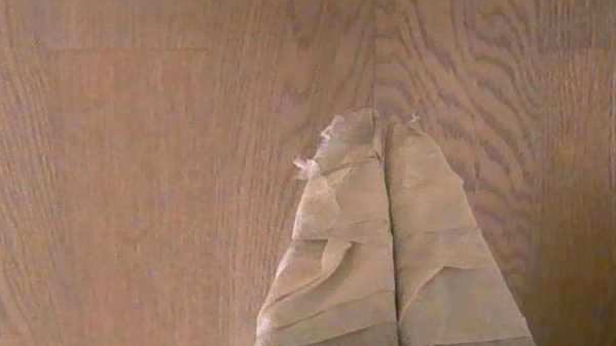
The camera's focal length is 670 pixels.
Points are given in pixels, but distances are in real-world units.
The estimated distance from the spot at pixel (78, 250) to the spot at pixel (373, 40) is 30.6 cm.
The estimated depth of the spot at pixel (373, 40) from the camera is 52.5 cm.
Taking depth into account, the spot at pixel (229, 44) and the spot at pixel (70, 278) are 24.7 cm apart.
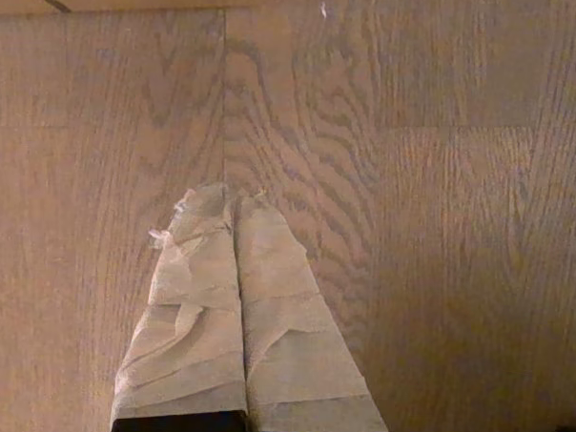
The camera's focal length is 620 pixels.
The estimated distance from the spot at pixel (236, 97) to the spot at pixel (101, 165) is 12.8 cm.
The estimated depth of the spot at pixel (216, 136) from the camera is 52.9 cm.
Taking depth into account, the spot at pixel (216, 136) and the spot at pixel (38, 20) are 17.6 cm apart.
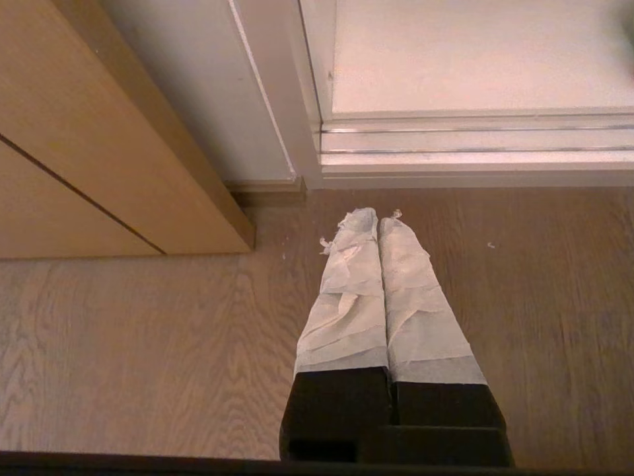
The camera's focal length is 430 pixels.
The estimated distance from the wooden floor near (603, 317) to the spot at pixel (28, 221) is 87.1 cm.
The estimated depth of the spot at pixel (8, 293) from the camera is 78.9 cm.
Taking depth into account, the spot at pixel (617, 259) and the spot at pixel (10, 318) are 103.9 cm apart.
